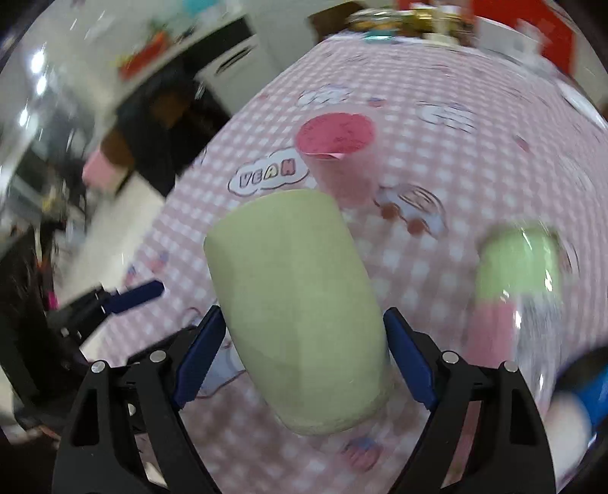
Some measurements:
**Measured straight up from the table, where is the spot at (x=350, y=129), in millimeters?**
62 millimetres.

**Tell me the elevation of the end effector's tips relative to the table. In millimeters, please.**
40 millimetres.

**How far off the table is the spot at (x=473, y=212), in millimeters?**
0 millimetres.

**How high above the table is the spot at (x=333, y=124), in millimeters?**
61 millimetres.

